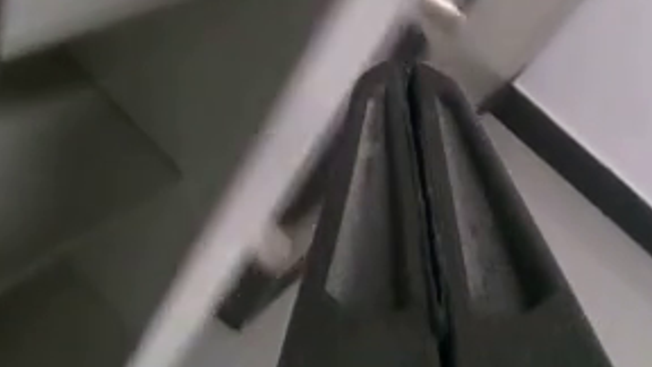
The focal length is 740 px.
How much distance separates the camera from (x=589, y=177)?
1.251 metres

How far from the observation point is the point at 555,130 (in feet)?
4.101

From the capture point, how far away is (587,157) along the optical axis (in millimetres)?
1239

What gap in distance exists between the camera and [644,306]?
3.744 ft
